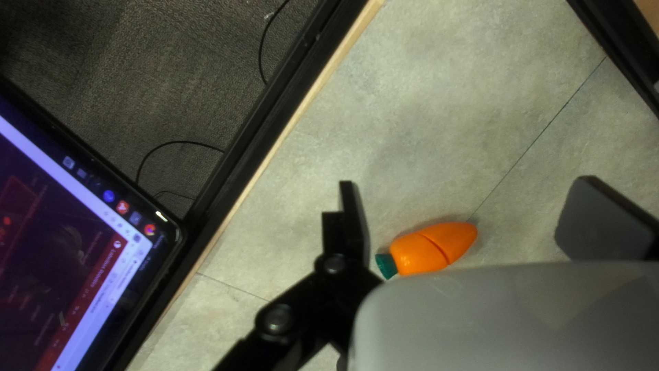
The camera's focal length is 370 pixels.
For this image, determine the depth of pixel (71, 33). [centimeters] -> 86.9
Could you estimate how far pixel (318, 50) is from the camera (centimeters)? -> 22.3
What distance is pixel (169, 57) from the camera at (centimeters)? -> 93.2
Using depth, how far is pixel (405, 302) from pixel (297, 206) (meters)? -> 0.192
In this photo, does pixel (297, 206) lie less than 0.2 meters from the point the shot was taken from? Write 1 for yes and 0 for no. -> 0
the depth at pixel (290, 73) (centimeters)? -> 23.0
